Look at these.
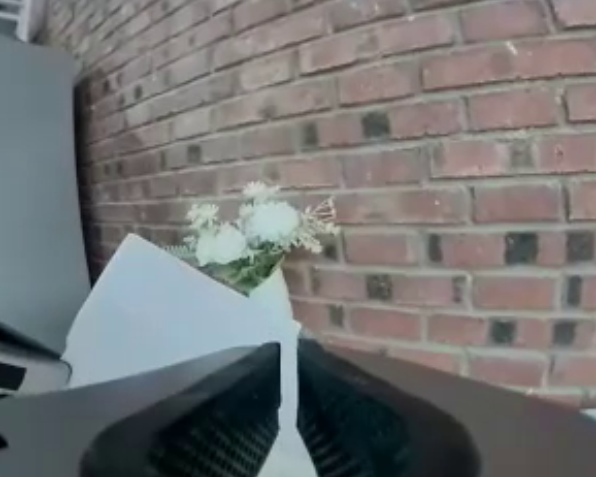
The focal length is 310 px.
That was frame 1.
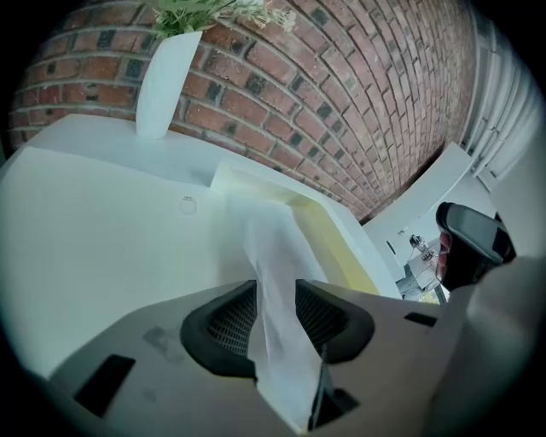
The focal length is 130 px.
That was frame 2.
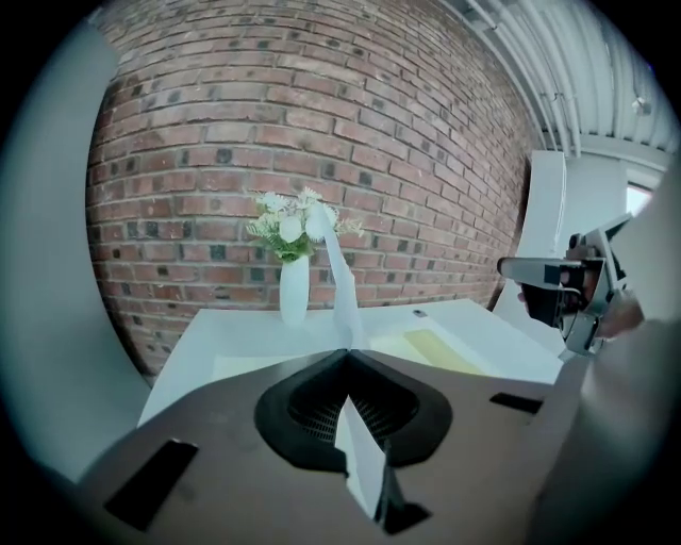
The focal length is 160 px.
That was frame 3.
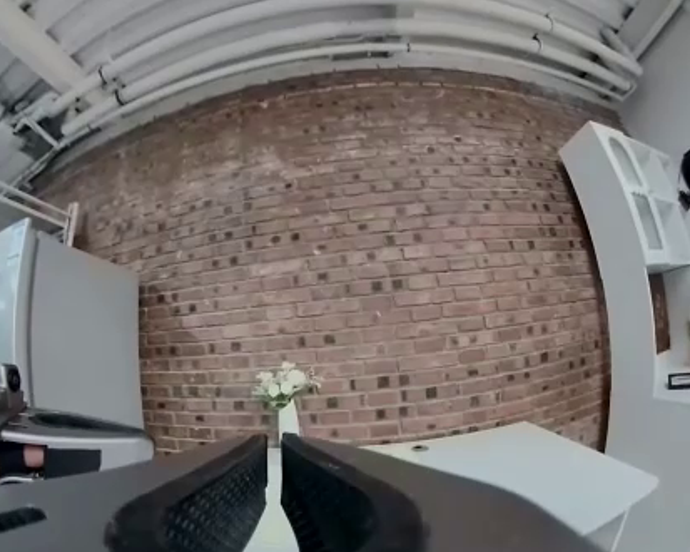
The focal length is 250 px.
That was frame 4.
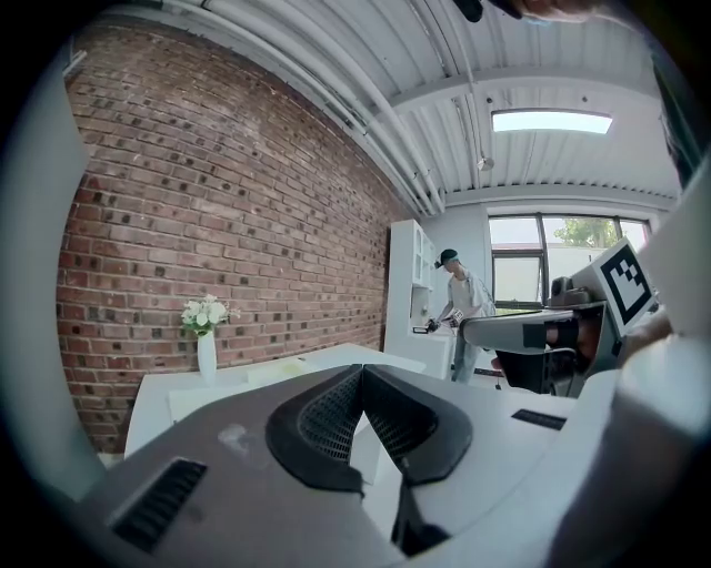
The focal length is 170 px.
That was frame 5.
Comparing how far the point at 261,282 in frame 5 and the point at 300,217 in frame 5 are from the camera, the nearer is the point at 261,282 in frame 5.
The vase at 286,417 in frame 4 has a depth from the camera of seventy-five centimetres.
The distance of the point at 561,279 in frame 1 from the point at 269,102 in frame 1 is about forty-nine centimetres.
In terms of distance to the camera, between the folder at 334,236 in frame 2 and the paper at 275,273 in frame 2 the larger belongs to the folder.
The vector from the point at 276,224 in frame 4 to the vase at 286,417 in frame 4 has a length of seventy-three centimetres.
